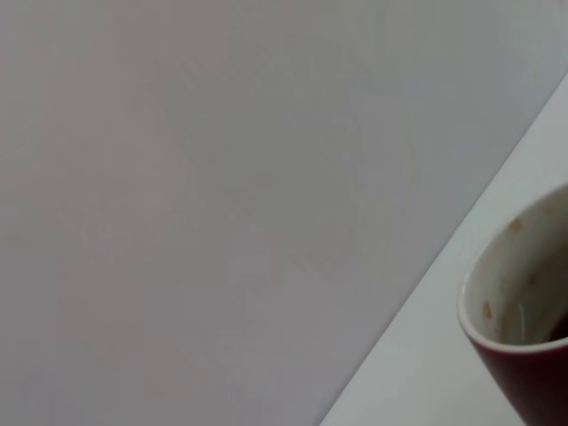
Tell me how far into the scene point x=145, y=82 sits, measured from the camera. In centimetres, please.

33.3 cm.

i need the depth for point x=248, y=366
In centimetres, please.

36.2 cm.

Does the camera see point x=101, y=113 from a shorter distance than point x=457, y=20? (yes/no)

Yes.

